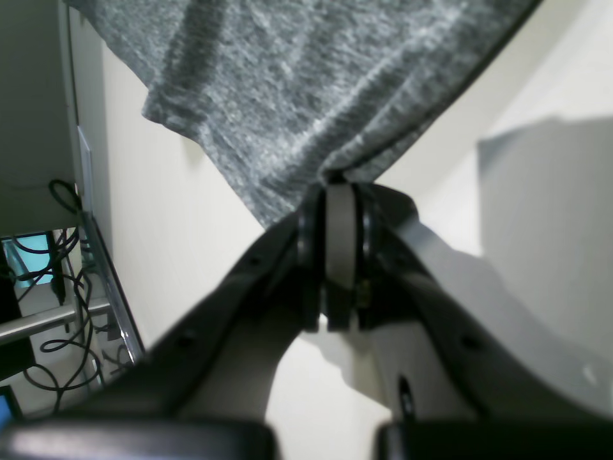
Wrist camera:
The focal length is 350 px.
### please estimate depth for the grey cloth near (304, 82)
about 137mm

### Which one is more in the foreground, the spot at pixel (259, 87) or the spot at pixel (438, 167)?
the spot at pixel (438, 167)

### Compute the depth of the spot at pixel (524, 158) in camera coordinates.
about 79mm

### Which is farther away in this picture, the spot at pixel (601, 120) or the spot at pixel (290, 91)?
the spot at pixel (290, 91)

### How far away from the viewer does the spot at pixel (405, 353) sit?
about 75mm

